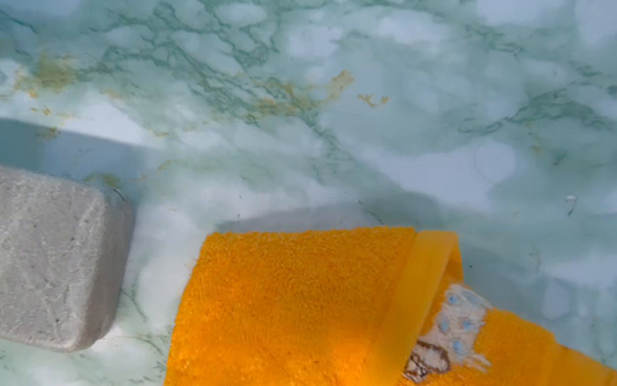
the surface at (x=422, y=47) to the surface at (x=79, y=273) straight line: 0.181 metres
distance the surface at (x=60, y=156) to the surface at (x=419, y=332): 0.176 metres
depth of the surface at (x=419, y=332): 0.163 metres
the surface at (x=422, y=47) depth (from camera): 0.232 metres
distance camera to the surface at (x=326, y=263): 0.171 metres
